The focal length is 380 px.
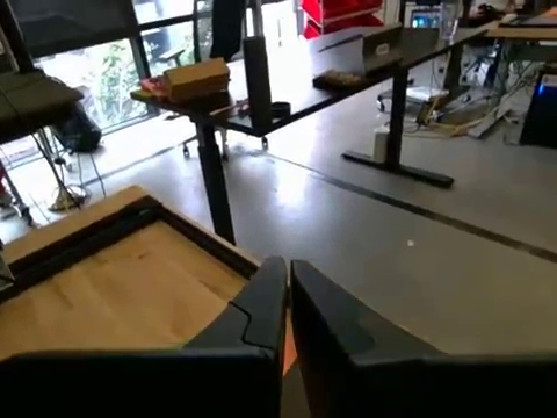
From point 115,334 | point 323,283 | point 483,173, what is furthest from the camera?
point 483,173

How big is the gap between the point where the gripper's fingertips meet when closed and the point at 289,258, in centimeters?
181.5

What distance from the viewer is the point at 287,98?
1241mm

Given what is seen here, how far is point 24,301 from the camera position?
0.594 m

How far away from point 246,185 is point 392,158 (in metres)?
0.997

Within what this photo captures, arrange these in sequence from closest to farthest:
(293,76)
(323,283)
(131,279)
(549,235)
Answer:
(323,283)
(131,279)
(293,76)
(549,235)

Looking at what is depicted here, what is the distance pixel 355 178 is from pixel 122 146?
83.81 inches

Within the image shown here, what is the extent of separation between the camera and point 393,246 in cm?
193.7

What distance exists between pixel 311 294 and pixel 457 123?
3.471 m

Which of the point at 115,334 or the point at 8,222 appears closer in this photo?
the point at 115,334

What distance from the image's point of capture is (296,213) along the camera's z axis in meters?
2.257

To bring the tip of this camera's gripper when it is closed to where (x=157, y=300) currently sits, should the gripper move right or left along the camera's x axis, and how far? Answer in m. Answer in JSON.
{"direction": "left", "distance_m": 0.194}

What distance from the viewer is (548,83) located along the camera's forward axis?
2676 millimetres

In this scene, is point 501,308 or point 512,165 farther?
point 512,165

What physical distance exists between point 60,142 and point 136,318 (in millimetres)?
3161

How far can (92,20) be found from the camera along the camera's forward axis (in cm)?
312.4

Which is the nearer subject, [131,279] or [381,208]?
[131,279]

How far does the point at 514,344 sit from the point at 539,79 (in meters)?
2.099

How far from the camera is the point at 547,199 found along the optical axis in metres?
2.222

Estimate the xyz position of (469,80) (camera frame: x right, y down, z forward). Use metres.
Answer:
(1.762, -1.190, 3.600)

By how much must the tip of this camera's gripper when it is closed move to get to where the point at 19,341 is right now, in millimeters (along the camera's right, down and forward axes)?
(-385, 177, 415)

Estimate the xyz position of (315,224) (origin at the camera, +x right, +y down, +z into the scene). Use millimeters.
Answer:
(201, 88, 2150)

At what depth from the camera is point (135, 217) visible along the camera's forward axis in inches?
30.25

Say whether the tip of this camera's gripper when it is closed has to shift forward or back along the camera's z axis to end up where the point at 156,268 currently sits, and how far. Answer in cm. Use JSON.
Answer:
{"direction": "forward", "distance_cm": 53.5}

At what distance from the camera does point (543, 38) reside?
98.65 inches

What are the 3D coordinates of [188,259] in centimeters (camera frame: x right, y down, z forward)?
(-16.1, 9.0, 66.1)

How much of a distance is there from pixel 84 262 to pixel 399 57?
4.477 feet
